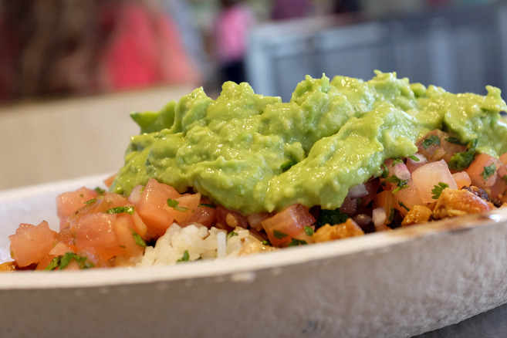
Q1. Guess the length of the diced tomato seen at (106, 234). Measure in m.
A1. 0.019

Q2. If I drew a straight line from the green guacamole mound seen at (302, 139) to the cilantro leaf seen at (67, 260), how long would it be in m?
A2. 0.069

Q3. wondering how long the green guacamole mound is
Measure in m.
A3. 0.104

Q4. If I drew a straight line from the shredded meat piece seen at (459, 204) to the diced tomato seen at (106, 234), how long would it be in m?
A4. 0.090

